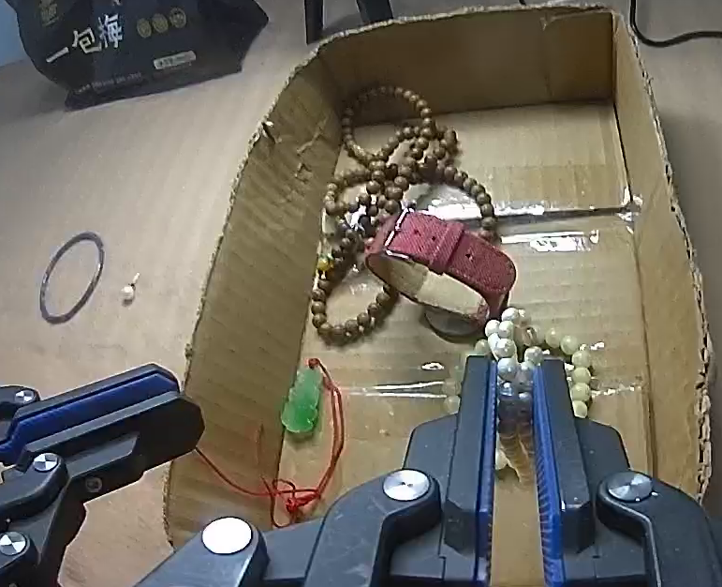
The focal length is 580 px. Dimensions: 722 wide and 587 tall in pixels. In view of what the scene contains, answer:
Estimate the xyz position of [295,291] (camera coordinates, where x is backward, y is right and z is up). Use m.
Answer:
(-0.277, -0.032, 0.001)

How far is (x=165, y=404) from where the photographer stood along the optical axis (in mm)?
152

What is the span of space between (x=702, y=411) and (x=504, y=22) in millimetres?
208

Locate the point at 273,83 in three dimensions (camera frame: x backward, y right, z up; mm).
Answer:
(-400, -68, 148)

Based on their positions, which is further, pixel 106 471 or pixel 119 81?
pixel 119 81

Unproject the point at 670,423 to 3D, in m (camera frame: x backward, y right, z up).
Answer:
(-0.176, 0.104, -0.048)

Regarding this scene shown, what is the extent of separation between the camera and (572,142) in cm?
27.0

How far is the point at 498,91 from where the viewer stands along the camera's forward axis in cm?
29.0

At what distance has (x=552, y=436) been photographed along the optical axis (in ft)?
0.310

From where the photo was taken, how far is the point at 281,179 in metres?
0.280

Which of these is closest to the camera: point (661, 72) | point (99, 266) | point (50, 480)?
point (50, 480)

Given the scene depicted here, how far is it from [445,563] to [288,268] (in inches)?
8.42

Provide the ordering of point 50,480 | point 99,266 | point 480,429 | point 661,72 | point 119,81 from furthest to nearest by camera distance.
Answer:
1. point 119,81
2. point 99,266
3. point 661,72
4. point 50,480
5. point 480,429

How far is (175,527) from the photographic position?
7.39 inches

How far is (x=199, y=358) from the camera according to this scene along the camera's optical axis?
221 millimetres

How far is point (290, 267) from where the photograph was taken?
0.278 meters

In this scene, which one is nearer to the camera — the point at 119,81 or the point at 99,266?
the point at 99,266

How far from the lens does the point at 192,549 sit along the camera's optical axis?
0.075 metres

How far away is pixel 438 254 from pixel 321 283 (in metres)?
0.091

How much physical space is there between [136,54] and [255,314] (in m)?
0.315

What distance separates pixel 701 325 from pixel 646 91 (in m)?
0.105

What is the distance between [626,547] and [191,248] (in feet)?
1.032

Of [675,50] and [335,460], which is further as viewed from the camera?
[675,50]
